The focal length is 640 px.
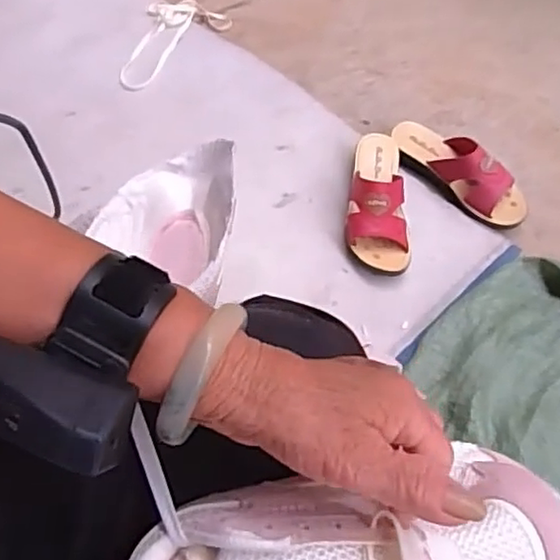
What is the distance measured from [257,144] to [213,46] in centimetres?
24.7

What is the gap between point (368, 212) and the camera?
33.79 inches

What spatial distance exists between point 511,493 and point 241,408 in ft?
0.508

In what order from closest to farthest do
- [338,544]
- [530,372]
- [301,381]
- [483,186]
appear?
[301,381] → [338,544] → [530,372] → [483,186]

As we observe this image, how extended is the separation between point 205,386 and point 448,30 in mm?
1059

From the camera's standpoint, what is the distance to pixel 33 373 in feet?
0.807

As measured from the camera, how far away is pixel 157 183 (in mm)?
583

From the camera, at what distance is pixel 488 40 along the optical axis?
3.734 feet

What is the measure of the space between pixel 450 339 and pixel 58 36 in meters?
0.886

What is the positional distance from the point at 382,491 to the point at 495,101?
954mm

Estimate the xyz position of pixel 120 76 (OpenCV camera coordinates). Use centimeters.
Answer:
(-27.0, -34.5, 105.3)

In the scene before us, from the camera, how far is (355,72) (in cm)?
108.3

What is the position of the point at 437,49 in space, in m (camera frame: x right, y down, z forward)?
(0.280, -0.413, 1.115)

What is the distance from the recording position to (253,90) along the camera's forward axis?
105.8cm

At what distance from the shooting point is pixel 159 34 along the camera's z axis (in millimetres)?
1112

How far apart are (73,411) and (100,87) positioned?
3.040ft

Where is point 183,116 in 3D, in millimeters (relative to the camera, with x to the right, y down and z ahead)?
(-158, -268, 1021)

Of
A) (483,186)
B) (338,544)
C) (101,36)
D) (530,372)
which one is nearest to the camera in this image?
(338,544)

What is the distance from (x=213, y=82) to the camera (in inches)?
41.94

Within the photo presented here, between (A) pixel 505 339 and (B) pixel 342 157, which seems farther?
(B) pixel 342 157

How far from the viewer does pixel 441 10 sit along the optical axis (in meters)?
1.159

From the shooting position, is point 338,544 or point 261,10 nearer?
point 338,544

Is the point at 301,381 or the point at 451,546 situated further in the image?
the point at 451,546
